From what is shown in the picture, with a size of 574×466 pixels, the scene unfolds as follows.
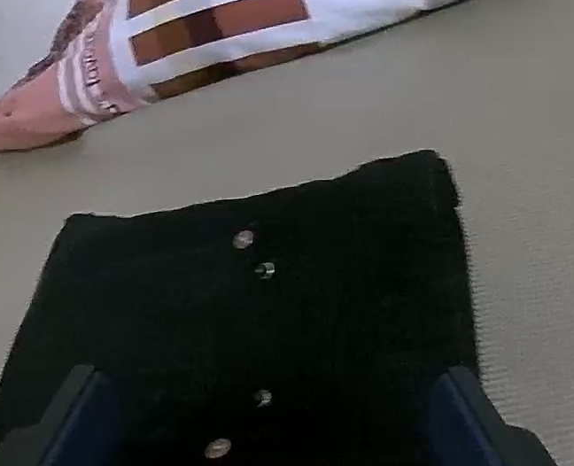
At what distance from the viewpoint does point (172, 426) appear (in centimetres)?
21.4

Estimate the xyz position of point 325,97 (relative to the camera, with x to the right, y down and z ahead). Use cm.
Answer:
(3.1, -10.8, 42.5)

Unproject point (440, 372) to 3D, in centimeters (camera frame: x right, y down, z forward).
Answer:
(5.4, 4.9, 18.3)

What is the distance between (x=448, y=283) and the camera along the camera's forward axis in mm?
203

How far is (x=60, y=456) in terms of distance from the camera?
0.269 ft

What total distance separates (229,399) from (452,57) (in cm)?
32.1

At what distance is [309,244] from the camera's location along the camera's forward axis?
0.799ft

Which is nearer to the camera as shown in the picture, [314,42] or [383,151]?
[383,151]

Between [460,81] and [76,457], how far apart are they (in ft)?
1.211

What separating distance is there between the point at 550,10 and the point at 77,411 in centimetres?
47.3

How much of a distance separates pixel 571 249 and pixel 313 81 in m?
0.271

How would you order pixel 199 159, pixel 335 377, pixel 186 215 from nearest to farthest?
pixel 335 377 < pixel 186 215 < pixel 199 159

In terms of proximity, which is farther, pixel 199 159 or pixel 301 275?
pixel 199 159

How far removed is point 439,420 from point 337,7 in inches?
16.60

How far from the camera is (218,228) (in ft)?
0.912

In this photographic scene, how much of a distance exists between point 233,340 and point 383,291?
68 millimetres

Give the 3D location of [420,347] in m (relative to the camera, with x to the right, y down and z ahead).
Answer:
(0.049, 0.042, 0.192)

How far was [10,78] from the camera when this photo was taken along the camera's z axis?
2.503ft

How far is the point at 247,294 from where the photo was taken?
0.245 metres

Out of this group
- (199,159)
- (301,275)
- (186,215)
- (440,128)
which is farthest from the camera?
(199,159)

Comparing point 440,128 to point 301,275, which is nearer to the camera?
point 301,275

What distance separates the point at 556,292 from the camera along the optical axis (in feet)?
0.766

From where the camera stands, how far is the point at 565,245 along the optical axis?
0.817 ft
